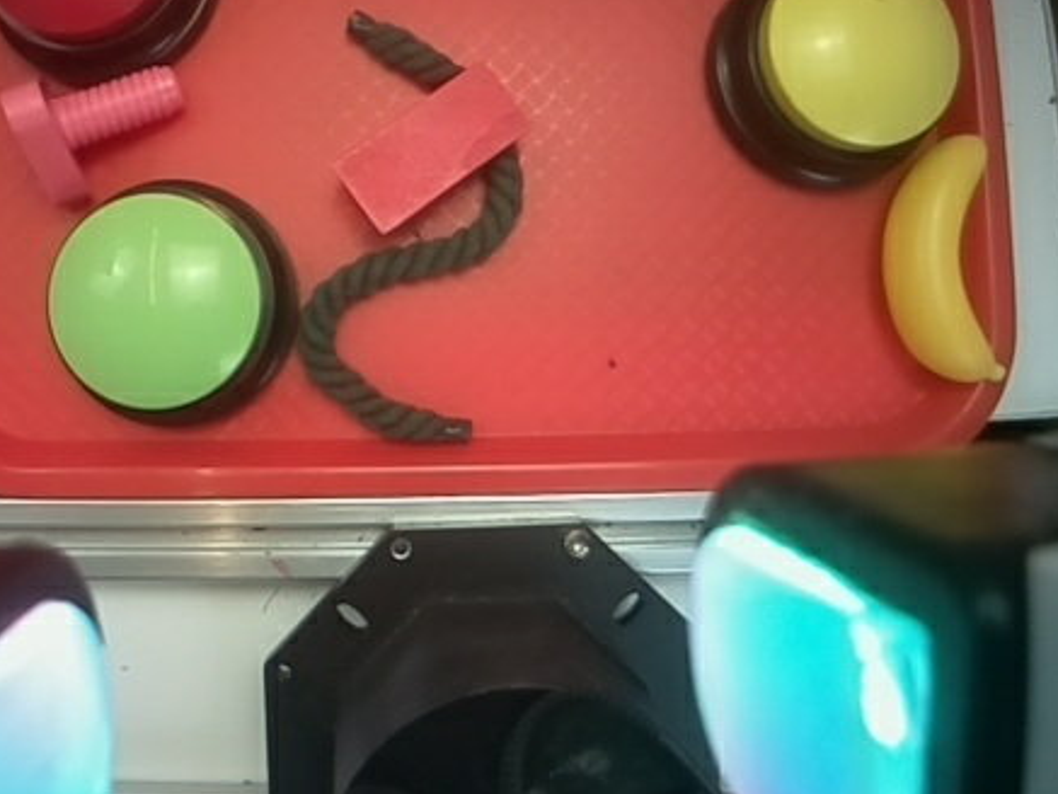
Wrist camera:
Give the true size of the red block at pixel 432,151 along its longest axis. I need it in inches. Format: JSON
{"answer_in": 2.6}

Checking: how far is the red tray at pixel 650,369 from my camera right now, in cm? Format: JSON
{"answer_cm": 29.0}

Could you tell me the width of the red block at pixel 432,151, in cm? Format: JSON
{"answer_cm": 3.0}

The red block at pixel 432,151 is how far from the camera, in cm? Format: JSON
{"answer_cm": 27.0}

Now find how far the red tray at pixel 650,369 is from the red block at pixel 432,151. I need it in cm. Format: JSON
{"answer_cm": 11.1}

